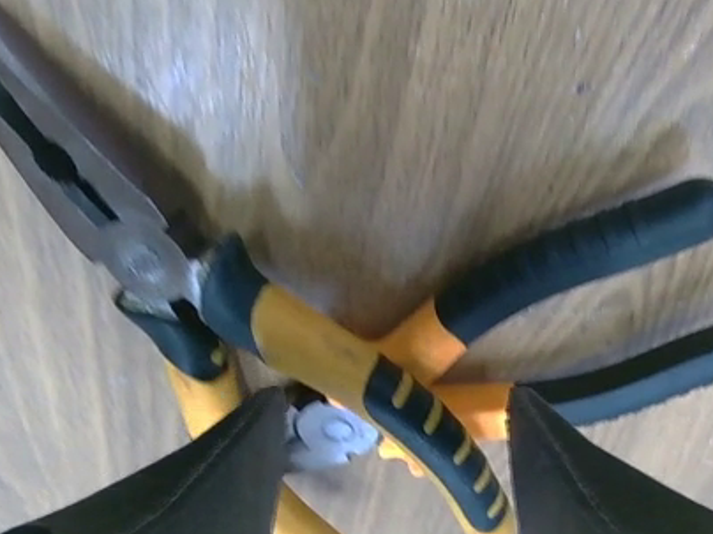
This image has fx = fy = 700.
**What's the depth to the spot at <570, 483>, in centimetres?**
8.6

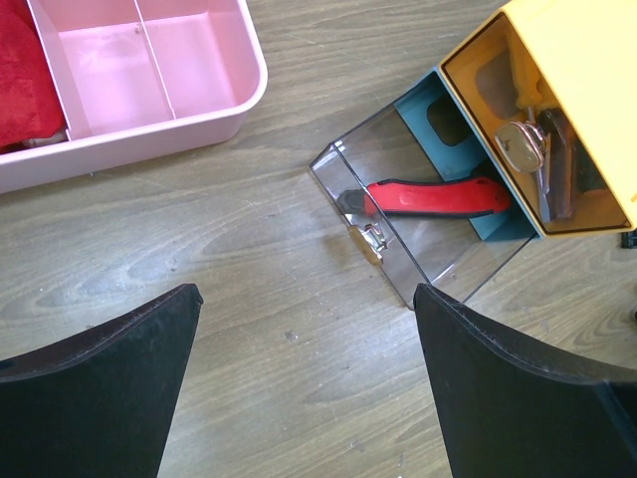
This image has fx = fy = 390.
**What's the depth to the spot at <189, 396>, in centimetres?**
30.1

